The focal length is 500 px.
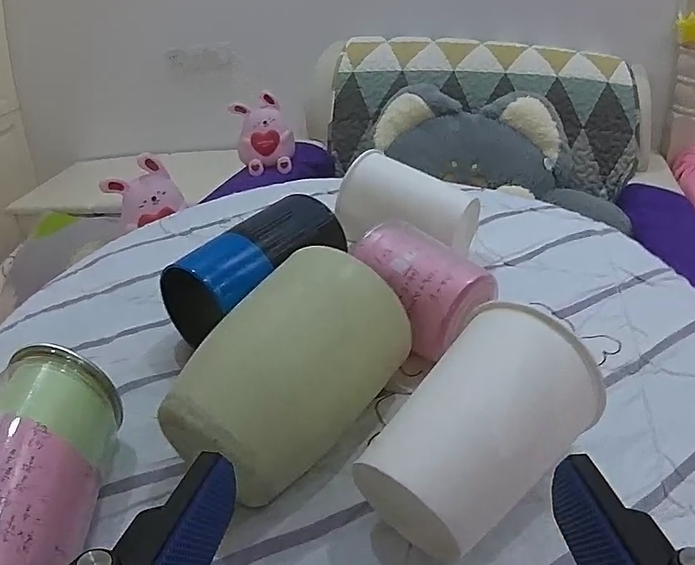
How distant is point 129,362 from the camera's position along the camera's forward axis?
0.280 metres

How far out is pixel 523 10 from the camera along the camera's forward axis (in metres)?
0.971

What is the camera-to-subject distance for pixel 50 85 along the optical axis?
151.3 cm

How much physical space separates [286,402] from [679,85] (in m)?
1.157

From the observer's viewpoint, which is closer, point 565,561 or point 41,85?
point 565,561

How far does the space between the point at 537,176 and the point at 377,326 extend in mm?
735

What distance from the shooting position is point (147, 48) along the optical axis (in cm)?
133.4

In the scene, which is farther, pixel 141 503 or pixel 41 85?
pixel 41 85

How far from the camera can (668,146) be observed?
96.2 centimetres

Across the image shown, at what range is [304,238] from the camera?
0.295 metres

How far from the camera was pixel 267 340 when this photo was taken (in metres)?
0.191

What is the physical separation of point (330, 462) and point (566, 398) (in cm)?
10.5

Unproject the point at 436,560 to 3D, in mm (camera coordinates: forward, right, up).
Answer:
(165, 32, -103)

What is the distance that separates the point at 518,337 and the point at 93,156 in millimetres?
1827

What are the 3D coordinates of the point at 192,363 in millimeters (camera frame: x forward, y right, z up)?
(194, -63, -31)

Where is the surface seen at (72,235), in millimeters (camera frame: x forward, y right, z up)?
(1096, -673, 127)

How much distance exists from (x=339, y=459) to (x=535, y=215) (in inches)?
11.02

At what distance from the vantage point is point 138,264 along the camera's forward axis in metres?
0.383

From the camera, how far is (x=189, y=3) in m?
1.217

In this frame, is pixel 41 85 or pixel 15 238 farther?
pixel 15 238

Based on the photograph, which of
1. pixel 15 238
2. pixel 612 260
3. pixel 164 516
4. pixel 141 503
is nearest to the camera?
pixel 164 516

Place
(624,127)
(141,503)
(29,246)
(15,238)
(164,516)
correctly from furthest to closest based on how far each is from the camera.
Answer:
(15,238), (29,246), (624,127), (141,503), (164,516)

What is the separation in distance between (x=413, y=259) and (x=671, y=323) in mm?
174
